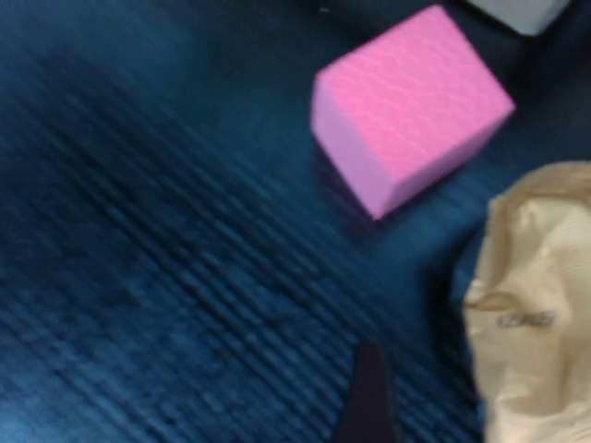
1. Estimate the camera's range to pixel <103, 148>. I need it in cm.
About 19 centimeters
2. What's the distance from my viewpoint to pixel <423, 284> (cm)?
About 18 centimeters
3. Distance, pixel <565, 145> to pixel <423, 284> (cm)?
About 7 centimeters
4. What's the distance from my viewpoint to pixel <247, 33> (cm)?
About 20 centimeters
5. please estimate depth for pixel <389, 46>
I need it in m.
About 0.17 meters
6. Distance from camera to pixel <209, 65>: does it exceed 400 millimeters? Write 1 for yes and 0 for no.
0
